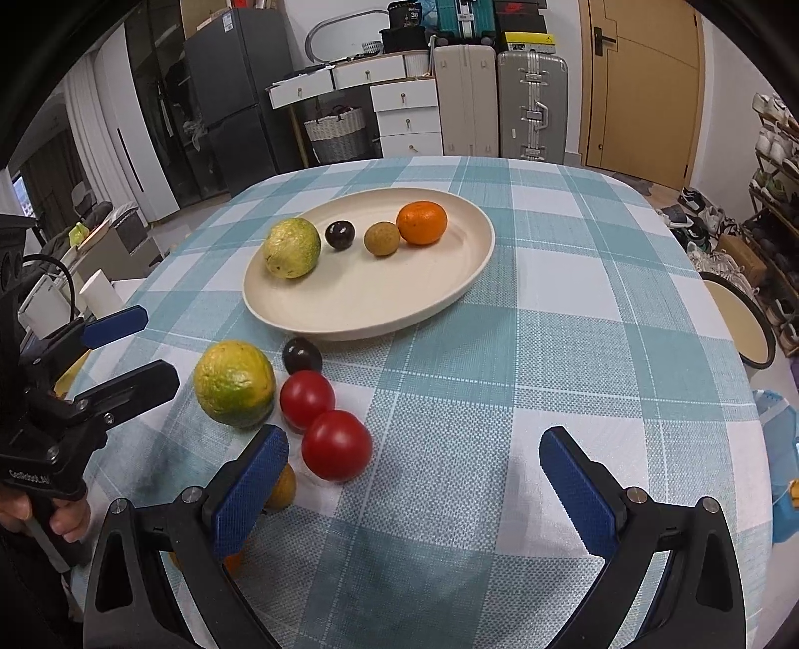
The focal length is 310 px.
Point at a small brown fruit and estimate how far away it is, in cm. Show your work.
Pixel: (381, 238)
Endpoints: (363, 239), (400, 239)
Apparent size = 400 − 363 = 37 px
Real size ≈ 2.8 cm
Distance = focal length × real size / apparent size = 310 × 2.8 / 37 = 23.5 cm
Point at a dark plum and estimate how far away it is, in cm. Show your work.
Pixel: (339, 234)
Endpoints: (329, 245), (351, 223)
Apparent size = √((351 − 329)² + (245 − 223)²) = 31 px
Real size ≈ 2.6 cm
Distance = focal length × real size / apparent size = 310 × 2.6 / 31 = 26.0 cm
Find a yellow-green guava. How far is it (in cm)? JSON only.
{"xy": [292, 246], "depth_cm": 20.5}
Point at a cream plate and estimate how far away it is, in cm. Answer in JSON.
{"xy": [360, 310], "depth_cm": 20.2}
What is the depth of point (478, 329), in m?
0.182
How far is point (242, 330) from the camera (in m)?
0.210
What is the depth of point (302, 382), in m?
0.139
